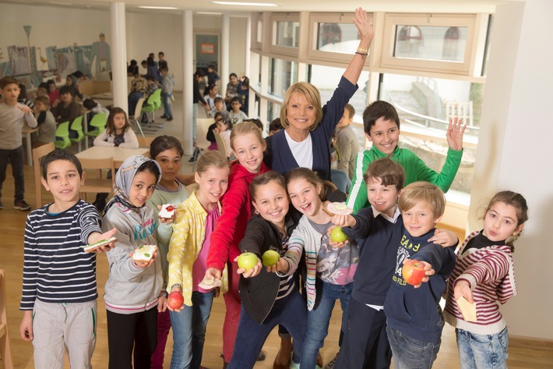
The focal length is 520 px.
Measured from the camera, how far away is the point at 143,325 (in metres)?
2.56

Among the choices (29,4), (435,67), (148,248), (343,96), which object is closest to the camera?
(148,248)

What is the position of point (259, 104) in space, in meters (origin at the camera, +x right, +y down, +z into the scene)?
(-0.33, -1.59, 10.30)

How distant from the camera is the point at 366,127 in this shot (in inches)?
115

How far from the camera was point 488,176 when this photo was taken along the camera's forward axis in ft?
11.8

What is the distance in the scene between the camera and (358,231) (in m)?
2.31

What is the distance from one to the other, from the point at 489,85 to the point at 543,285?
1439mm

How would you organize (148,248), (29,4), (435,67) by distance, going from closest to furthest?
1. (148,248)
2. (435,67)
3. (29,4)

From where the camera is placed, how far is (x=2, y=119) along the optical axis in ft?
19.3

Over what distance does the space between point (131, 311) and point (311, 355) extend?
95 centimetres

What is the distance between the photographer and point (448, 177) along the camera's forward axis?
2805 millimetres

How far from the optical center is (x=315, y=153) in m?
2.94

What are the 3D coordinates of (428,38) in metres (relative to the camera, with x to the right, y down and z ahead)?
(1.74, -1.67, 5.94)

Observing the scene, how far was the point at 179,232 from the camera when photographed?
2.52 meters

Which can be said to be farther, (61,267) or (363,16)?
(363,16)

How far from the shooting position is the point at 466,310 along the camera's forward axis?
2.03 meters

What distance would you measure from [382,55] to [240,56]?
1316 centimetres

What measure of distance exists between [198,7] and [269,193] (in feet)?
19.5

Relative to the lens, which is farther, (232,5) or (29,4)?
(29,4)

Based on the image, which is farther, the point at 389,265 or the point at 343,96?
the point at 343,96

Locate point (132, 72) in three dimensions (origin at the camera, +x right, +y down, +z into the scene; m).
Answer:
(-3.82, -2.96, 13.82)

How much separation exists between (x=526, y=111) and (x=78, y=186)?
2.71m

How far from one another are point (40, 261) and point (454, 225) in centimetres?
490
